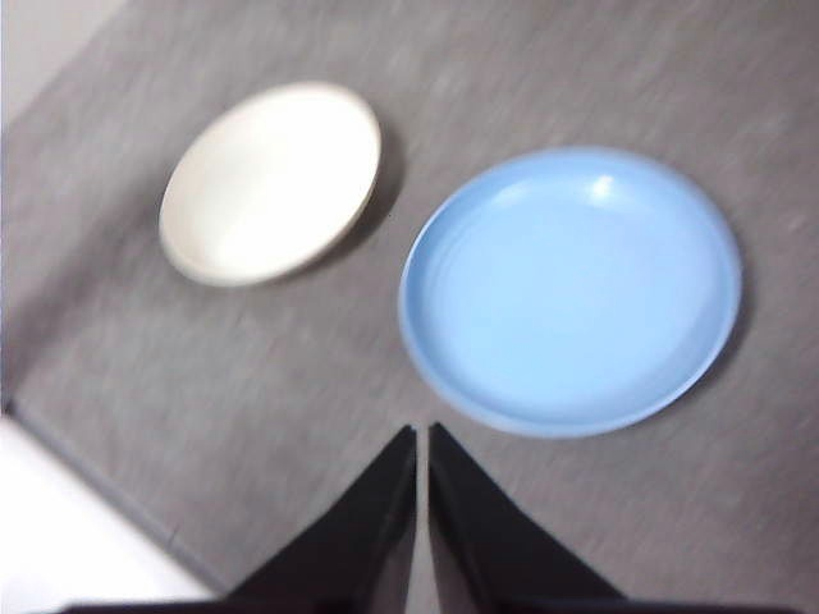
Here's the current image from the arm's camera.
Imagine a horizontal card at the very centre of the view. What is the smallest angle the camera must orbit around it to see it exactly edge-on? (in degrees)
57
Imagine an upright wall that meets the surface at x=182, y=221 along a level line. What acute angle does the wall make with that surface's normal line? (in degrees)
26
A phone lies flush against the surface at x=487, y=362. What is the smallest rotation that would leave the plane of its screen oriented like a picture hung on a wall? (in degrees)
88
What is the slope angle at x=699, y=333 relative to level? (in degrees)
43
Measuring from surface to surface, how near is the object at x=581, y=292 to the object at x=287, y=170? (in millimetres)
62
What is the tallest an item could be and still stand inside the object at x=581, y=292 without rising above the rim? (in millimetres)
21
